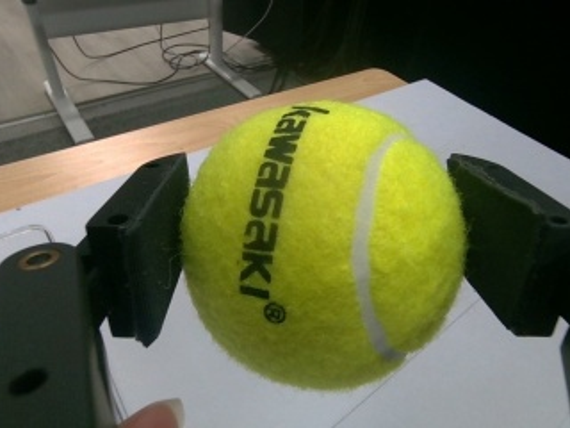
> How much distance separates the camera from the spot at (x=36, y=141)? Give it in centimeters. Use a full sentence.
The z-distance from the camera to the spot at (x=36, y=141) is 148.9 cm.
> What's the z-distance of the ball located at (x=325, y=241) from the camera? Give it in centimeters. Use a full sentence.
The ball located at (x=325, y=241) lies at roughly 7.6 cm from the camera.
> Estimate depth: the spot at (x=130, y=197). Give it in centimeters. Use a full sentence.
The camera is separated from the spot at (x=130, y=197) by 8.6 cm.
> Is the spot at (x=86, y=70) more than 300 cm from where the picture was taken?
no
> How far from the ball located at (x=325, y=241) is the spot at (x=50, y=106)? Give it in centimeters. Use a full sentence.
Measured in 3D, the distance from the spot at (x=50, y=106) to the ball located at (x=325, y=241) is 194.8 cm.
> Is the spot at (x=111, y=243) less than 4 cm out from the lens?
no
